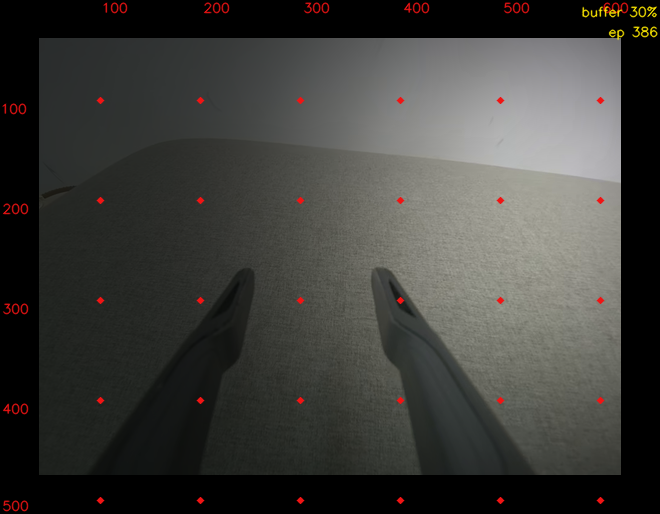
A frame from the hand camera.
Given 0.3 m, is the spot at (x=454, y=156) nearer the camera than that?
No.
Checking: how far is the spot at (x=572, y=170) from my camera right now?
0.562 m.
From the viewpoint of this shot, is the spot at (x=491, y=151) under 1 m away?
Yes.
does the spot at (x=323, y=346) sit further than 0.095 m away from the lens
Yes.
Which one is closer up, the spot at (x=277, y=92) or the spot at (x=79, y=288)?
The spot at (x=79, y=288).
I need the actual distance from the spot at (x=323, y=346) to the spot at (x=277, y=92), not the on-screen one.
0.477 m.
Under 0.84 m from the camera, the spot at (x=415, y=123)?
Yes.
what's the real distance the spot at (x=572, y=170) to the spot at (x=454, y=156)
0.221 m.
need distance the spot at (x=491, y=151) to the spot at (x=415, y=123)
0.151 m.
